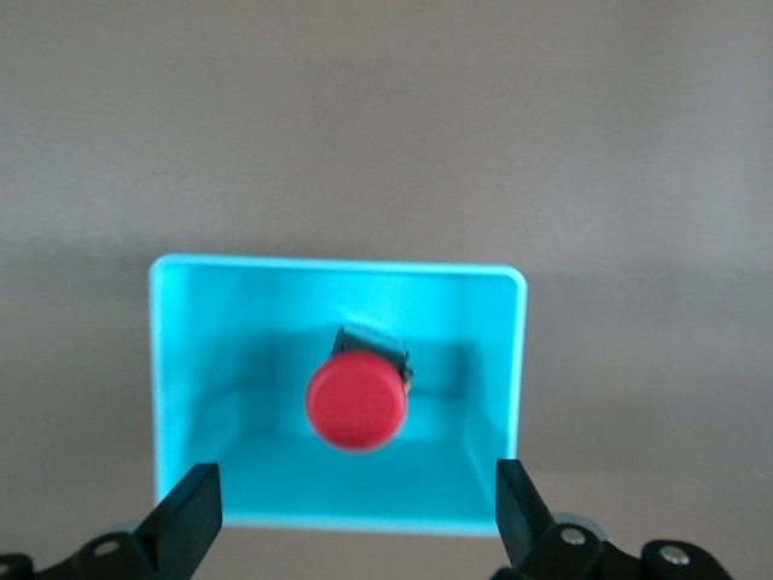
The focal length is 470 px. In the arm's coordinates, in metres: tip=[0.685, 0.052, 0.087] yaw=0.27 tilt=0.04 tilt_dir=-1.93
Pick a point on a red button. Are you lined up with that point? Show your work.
Red button: at (355, 393)
Where the gripper would land: (364, 454)
Error right in the image ≈ -0.003 m
Error up in the image ≈ 0.025 m
Image right, in the arm's axes = (cos(yaw), sin(yaw)) = (cos(0.27), sin(0.27)) = (0.964, 0.267)
Image up, in the arm's axes = (-sin(yaw), cos(yaw)) = (-0.267, 0.964)
Move = error right · image right + error up · image up = -0.003 · (0.964, 0.267) + 0.025 · (-0.267, 0.964) = (-0.010, 0.023) m
Target = tip + move = (0.685, 0.052) + (-0.010, 0.023) = (0.675, 0.075) m
Length of the move = √((-0.010)² + 0.023²) = 0.025 m
Lined up (within 0.02 m)? 0.025 ≥ 0.02, so no
